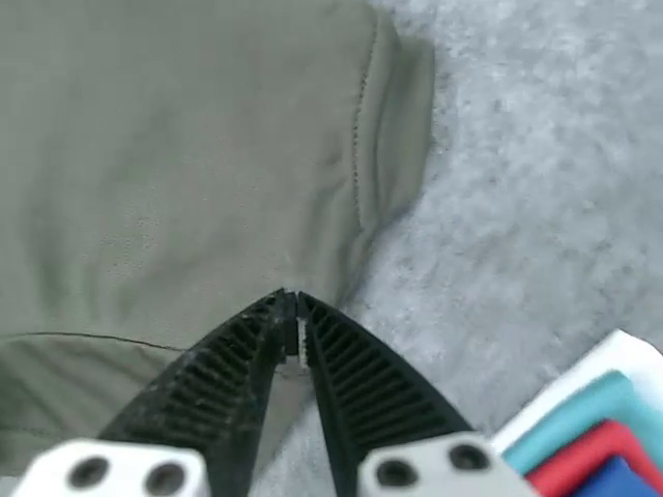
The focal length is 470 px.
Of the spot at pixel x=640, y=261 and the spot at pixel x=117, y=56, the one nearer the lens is the spot at pixel x=117, y=56.
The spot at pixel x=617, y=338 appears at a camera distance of 18.6 cm.
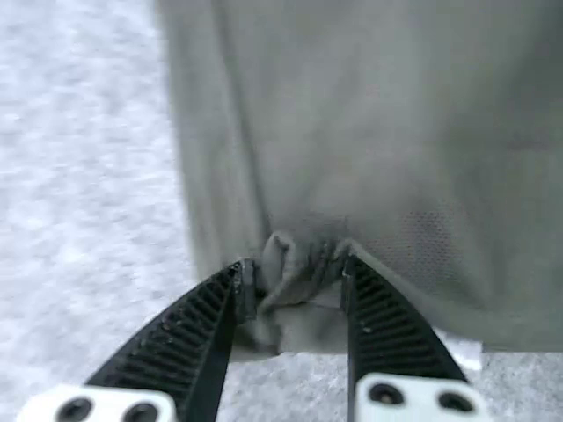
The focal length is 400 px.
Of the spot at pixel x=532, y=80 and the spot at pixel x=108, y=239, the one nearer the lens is the spot at pixel x=532, y=80.
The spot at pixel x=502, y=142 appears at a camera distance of 12.4 cm.
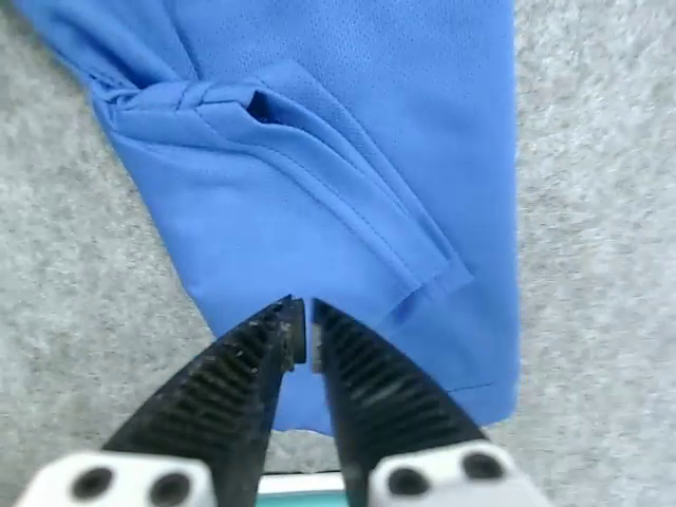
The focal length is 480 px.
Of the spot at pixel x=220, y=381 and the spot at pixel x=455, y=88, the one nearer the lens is the spot at pixel x=220, y=381.
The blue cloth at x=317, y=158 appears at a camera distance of 15.3 cm.
